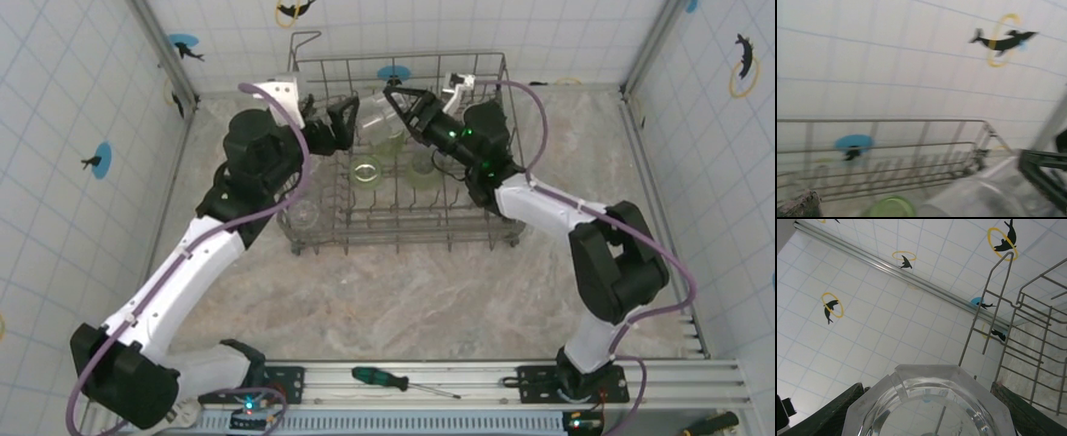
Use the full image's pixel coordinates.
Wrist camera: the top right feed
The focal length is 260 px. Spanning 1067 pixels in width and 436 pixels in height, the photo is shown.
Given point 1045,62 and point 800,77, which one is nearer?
point 800,77

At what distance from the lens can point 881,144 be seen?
63.9 cm

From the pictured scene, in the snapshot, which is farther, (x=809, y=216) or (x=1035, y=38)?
(x=1035, y=38)

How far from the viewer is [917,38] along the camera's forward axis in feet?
1.682

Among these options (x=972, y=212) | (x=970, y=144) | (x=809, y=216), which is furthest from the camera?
(x=970, y=144)

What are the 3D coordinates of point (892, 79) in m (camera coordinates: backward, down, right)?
(-0.547, -0.059, -0.062)

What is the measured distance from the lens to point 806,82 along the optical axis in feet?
1.595

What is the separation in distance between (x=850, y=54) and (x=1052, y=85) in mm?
579

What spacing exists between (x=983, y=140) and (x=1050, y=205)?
0.628m

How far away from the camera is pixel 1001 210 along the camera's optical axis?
15.7 cm

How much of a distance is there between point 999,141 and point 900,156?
328 mm

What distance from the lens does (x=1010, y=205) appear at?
157 millimetres

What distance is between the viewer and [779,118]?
0.509m

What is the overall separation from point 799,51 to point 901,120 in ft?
0.852

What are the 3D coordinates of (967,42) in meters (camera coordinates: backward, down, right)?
(-0.558, -0.142, 0.098)

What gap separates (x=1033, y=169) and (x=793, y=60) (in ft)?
1.415

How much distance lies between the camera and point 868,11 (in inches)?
17.80

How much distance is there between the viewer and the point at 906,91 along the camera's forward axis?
22.66 inches

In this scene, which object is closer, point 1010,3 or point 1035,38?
point 1010,3

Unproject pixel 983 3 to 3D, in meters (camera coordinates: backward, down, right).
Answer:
(-0.518, -0.212, 0.125)

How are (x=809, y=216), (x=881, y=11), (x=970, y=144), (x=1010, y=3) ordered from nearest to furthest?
(x=809, y=216) → (x=881, y=11) → (x=1010, y=3) → (x=970, y=144)

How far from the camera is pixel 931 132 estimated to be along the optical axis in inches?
26.64

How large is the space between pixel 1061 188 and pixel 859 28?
0.413 m
